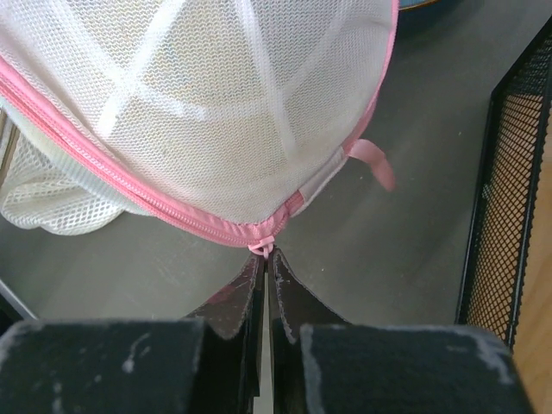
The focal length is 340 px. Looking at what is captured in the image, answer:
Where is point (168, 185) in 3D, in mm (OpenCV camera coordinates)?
(-36, -8, 114)

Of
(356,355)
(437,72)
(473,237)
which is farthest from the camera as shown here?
(437,72)

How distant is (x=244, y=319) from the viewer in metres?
0.074

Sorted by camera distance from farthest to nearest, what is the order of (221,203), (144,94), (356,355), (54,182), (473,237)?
1. (54,182)
2. (473,237)
3. (221,203)
4. (144,94)
5. (356,355)

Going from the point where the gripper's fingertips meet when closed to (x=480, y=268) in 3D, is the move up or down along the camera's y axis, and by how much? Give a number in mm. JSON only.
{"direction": "down", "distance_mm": 21}

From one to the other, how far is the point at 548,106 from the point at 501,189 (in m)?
0.067

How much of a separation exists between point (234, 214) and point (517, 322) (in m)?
0.137

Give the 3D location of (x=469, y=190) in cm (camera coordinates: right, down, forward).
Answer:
(14.5, -1.5, 25.2)

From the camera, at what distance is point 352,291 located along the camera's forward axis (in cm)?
26.2

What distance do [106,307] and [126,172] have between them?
0.251m

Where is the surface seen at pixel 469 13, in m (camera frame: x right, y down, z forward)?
(0.155, -0.158, 0.268)

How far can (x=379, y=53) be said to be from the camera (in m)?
0.122

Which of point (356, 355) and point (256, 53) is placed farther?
point (256, 53)

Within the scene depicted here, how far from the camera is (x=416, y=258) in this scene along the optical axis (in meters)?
0.254

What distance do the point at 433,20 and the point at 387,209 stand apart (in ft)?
0.524

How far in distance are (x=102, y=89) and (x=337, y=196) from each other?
0.674 feet

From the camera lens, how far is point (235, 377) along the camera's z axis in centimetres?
5.1

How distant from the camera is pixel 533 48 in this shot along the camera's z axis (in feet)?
0.632

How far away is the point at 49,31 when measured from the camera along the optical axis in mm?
89

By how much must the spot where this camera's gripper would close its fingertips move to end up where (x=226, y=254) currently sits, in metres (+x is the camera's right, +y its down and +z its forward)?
(-0.039, 0.018, 0.140)

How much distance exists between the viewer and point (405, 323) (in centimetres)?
25.0

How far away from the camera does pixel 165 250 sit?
30.3cm

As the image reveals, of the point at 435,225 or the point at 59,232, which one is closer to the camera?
the point at 435,225

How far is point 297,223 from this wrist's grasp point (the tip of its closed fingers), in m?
0.132

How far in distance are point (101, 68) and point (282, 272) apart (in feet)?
0.265

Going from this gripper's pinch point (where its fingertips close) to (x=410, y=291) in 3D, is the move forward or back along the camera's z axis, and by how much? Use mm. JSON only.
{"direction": "forward", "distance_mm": 103}
